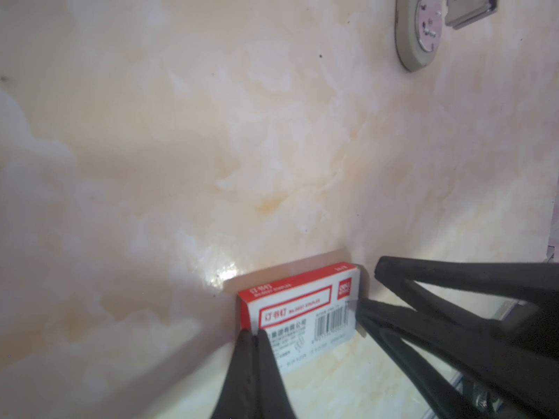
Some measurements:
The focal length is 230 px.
### The spot at (474, 286) — depth? (Unit: cm)
12.0 cm

### What's the front-to-back distance from the staple box near (298, 308) to the spot at (362, 26), relative to the camera? (Unit: cm)
2.0 cm

### Distance of the spot at (272, 123) from the lens? (Unit: cm)
10.1 cm

### Compared to the spot at (243, 208), how much farther from the lens is the spot at (347, 151)? (Unit: cm)
3.5 cm

### The spot at (428, 241) is how far from the camera? (Unit: cm)
20.4 cm

### I'd like the distance from the camera to the spot at (355, 218). (Unit: cm)
14.4 cm

